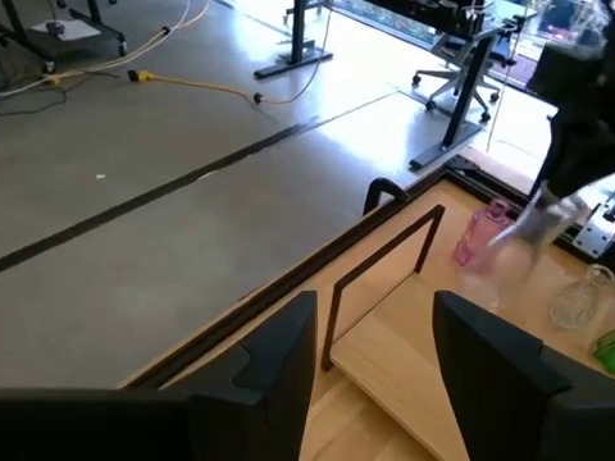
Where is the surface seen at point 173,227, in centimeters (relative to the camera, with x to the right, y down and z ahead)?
(-58.2, -1.4, 186.0)

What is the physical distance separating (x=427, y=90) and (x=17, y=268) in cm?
273.6

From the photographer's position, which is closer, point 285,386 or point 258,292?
point 285,386

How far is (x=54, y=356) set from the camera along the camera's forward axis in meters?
1.399

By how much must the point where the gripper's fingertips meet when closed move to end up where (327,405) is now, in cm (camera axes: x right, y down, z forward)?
(0.8, 19.8, 40.6)

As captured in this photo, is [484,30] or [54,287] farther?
[484,30]

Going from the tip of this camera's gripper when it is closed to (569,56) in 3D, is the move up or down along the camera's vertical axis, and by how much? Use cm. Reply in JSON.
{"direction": "up", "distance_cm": 15.0}

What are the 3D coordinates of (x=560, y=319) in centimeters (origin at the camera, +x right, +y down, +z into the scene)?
(40.4, 14.2, 63.0)

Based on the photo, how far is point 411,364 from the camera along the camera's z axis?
20.24 inches

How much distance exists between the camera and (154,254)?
1.741 m

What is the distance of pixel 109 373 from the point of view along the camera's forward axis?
1.364 meters

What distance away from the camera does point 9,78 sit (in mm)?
2609

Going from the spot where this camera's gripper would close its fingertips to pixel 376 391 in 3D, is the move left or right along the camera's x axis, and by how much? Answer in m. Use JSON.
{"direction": "right", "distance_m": 0.065}

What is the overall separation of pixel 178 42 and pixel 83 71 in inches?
30.81

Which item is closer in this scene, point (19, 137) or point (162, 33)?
point (19, 137)

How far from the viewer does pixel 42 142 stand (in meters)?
2.224

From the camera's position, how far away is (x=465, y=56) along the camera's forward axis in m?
2.607

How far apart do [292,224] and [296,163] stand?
1.604ft

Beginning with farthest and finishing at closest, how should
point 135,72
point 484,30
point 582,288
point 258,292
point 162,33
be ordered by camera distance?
point 162,33, point 135,72, point 484,30, point 582,288, point 258,292

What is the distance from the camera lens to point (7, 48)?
9.428ft

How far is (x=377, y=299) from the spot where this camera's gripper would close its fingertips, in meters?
0.539

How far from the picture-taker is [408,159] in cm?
240.1

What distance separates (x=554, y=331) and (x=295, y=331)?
67.9 centimetres

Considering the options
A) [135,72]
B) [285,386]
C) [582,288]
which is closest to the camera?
[285,386]

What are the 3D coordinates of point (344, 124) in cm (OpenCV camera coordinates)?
(23.6, -66.8, 262.1)

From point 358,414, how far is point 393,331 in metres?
0.115

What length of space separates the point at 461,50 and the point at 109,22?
2.766 m
